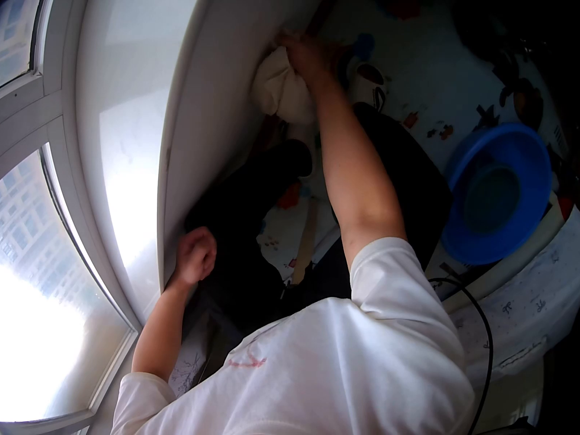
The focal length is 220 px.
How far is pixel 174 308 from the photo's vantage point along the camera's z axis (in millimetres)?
318

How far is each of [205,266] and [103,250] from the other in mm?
200

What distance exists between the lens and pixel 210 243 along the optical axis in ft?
1.083

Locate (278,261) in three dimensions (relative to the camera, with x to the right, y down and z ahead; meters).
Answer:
(-0.056, 0.219, 1.098)

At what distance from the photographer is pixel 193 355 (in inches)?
35.07

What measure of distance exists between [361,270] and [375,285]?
27 mm

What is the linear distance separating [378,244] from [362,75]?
1.791 feet

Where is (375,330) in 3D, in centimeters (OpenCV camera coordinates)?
(7.6, 9.6, 16.3)

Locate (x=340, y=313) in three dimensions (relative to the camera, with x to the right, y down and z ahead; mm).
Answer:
(54, 98, 209)

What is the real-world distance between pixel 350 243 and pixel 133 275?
0.547 metres

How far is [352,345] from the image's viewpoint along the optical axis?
0.169 metres

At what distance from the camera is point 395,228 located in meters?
0.234

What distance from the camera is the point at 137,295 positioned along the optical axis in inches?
21.20

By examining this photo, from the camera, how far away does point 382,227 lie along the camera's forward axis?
237 millimetres

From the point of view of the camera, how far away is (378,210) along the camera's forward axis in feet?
0.822

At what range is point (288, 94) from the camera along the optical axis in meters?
0.317
